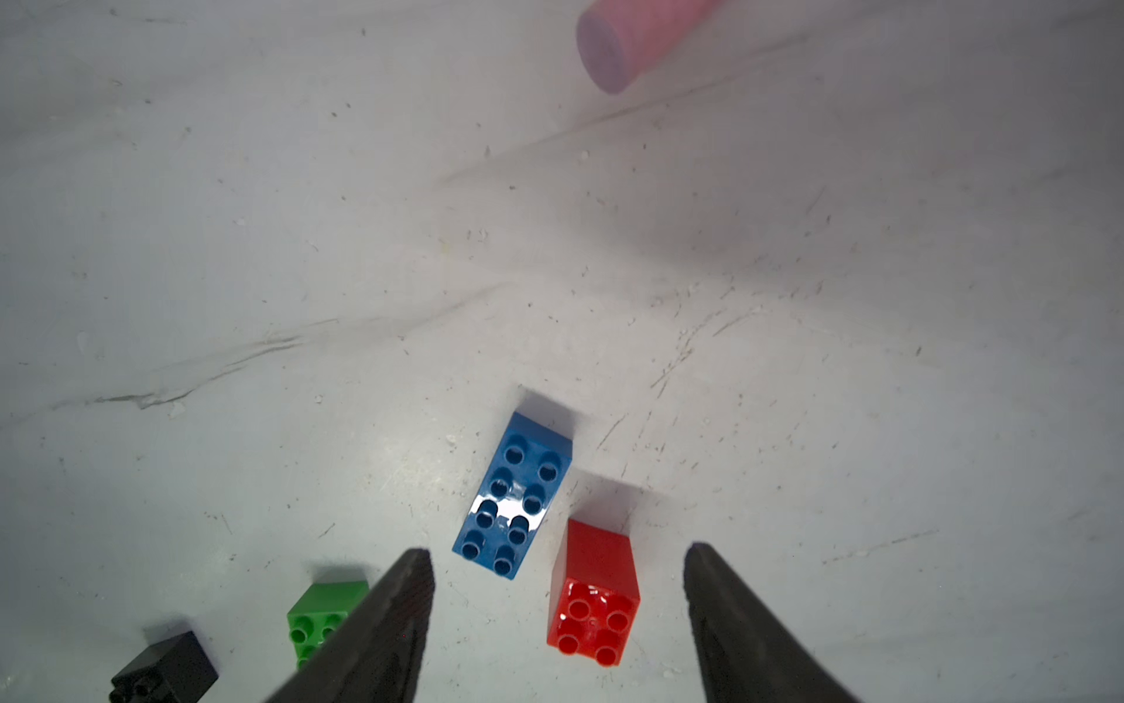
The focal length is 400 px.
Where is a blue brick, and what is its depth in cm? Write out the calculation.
Pixel: (533, 457)
Endpoints: (482, 481), (546, 511)
Span in the image = sqrt((546 - 482)**2 + (511 - 481)**2) = 71 px
True span ~ 3.0 cm
Distance = focal length * true span / span in the image = 400 * 3.0 / 71 = 16.9 cm
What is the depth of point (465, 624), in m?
0.21
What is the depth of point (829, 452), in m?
0.18
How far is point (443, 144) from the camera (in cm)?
17.2
